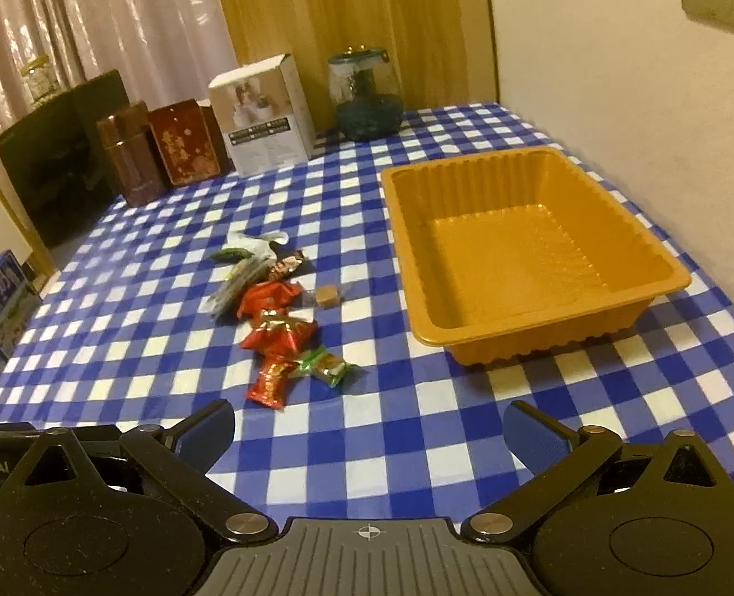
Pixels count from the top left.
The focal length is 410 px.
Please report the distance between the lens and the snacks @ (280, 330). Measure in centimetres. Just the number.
34.7
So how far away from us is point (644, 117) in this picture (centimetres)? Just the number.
36.5
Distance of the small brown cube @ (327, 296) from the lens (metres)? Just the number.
0.395
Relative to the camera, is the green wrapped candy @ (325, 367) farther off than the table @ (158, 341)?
Nope.
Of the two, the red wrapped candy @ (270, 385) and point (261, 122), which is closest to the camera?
red wrapped candy @ (270, 385)
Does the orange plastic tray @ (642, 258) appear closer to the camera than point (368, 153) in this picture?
Yep.
